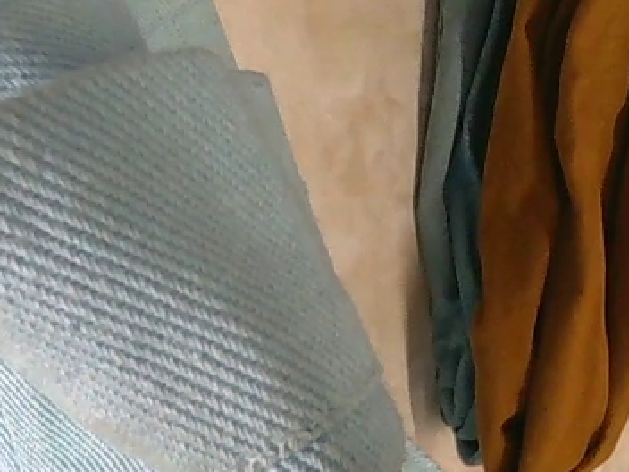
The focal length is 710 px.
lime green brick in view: False.
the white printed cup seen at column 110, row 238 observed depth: White printed cup not visible.
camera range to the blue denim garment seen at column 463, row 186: 12.5 in.
